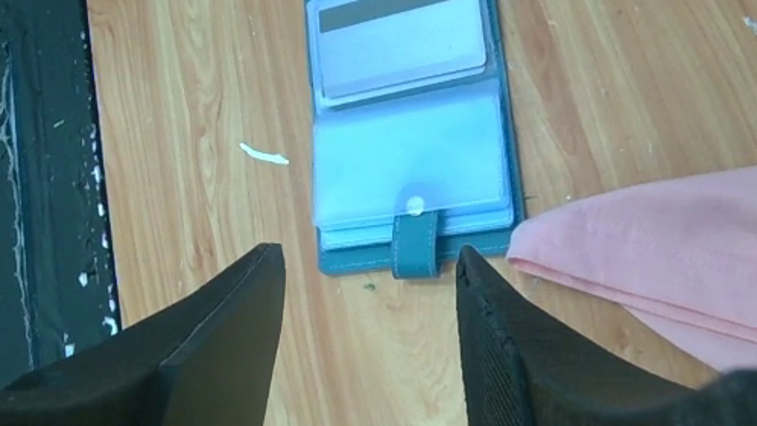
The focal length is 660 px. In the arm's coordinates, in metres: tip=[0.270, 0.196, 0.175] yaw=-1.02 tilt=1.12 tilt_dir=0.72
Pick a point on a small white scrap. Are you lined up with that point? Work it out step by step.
Small white scrap: pixel (259, 155)
Where the gripper would land if it went straight down: (495, 294)
Gap right in the picture ≈ -0.127 m
Gap up in the picture ≈ 0.077 m
Picture right, in the arm's axes = (cos(yaw), sin(yaw)) = (cos(-1.02), sin(-1.02)) = (0.523, -0.852)
Picture up, in the arm's axes = (-sin(yaw), cos(yaw)) = (0.852, 0.523)
Move = gap right * picture right + gap up * picture up = -0.127 * (0.523, -0.852) + 0.077 * (0.852, 0.523) = (-0.001, 0.148) m
Goal = tip + move = (0.270, 0.196) + (-0.001, 0.148) = (0.269, 0.344) m
Length of the move = sqrt((-0.001)^2 + 0.148^2) = 0.148 m
Lined up (within 0.02 m)? 0.148 >= 0.02, so no
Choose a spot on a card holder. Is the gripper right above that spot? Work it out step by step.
Card holder: pixel (420, 195)
Where the gripper would land if it went straight down: (495, 294)
Gap right in the picture ≈ -0.030 m
Gap up in the picture ≈ 0.044 m
Picture right, in the arm's axes = (cos(yaw), sin(yaw)) = (cos(-1.02), sin(-1.02)) = (0.523, -0.852)
Picture up, in the arm's axes = (-sin(yaw), cos(yaw)) = (0.852, 0.523)
Move = gap right * picture right + gap up * picture up = -0.030 * (0.523, -0.852) + 0.044 * (0.852, 0.523) = (0.022, 0.049) m
Goal = tip + move = (0.270, 0.196) + (0.022, 0.049) = (0.292, 0.245) m
Length of the move = sqrt(0.022^2 + 0.049^2) = 0.054 m
Lined up (within 0.02 m)? 0.054 >= 0.02, so no
